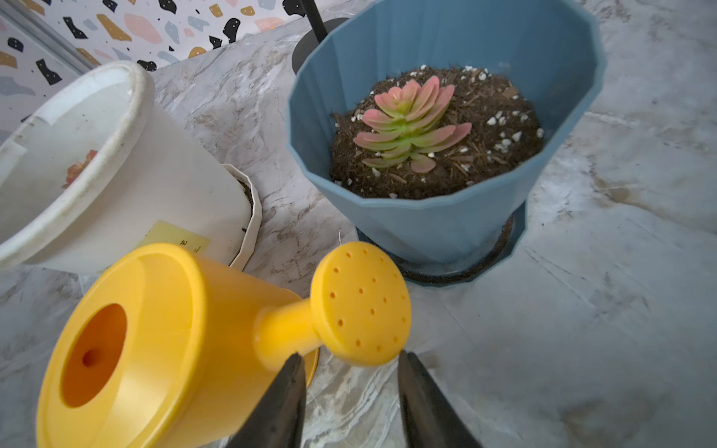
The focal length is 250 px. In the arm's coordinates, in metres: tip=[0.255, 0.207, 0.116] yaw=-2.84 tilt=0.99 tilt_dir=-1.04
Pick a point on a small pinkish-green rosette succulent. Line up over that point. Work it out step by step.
Small pinkish-green rosette succulent: at (411, 128)
Spot straight below the gripper: (354, 365)
Offset right in the image: about 0.032 m
Offset up in the image: about 0.113 m
Image right, in the arm's axes = (cos(yaw), sin(yaw)) = (cos(-2.84), sin(-2.84)) = (-0.955, -0.297)
Image up, in the arm's axes = (-sin(yaw), cos(yaw)) = (0.297, -0.955)
Move = offset right * image right + offset up * image up = 0.032 * (-0.955, -0.297) + 0.113 * (0.297, -0.955) = (0.003, -0.117) m
Goal = tip + move = (0.255, 0.207) + (0.003, -0.117) = (0.258, 0.090) m
Distance to move = sqrt(0.003^2 + (-0.117)^2) = 0.117 m
Lined up to begin with (within 0.02 m)? 0.117 >= 0.02, so no
